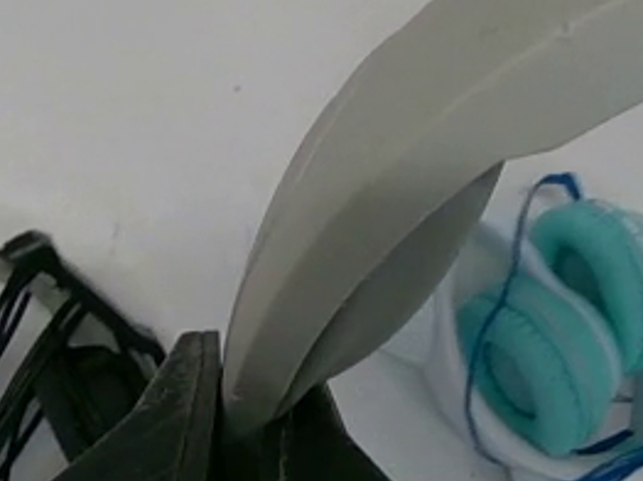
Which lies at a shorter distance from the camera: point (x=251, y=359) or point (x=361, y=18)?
point (x=251, y=359)
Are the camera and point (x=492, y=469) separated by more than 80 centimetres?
no
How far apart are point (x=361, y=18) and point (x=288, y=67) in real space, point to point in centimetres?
approximately 5 centimetres
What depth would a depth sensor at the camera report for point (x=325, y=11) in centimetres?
approximately 50 centimetres
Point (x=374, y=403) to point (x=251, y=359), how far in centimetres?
approximately 38 centimetres
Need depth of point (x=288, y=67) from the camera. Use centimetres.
approximately 49 centimetres
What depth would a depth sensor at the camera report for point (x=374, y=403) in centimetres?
approximately 48 centimetres
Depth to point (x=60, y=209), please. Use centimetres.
approximately 44 centimetres
